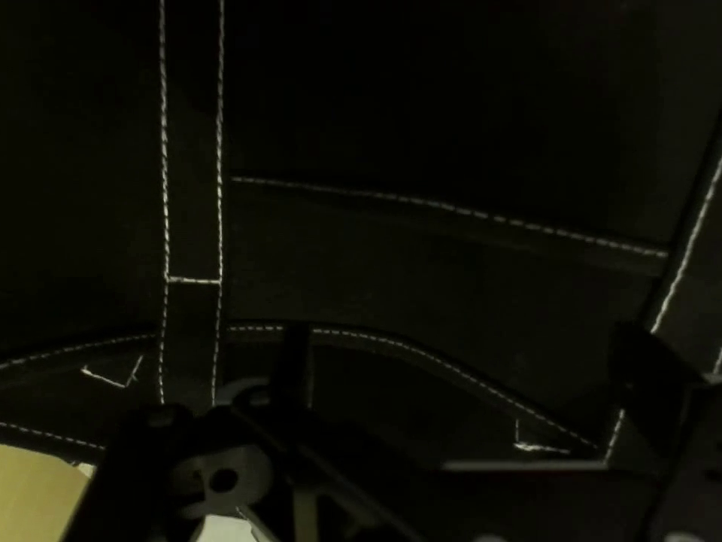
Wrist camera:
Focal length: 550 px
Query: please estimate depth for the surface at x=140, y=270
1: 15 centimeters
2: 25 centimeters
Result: 2
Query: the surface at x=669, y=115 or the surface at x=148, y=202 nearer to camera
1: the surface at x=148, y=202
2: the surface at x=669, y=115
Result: 2
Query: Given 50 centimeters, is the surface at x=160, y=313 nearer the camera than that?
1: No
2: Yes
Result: 2
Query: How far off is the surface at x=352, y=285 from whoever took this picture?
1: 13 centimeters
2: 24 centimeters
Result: 2
